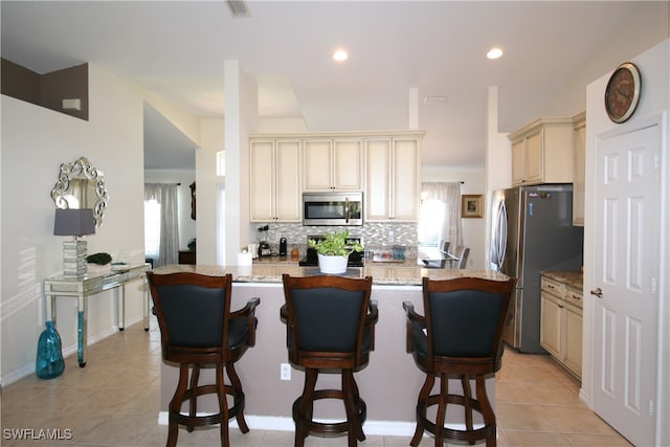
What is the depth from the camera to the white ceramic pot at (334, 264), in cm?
226.0
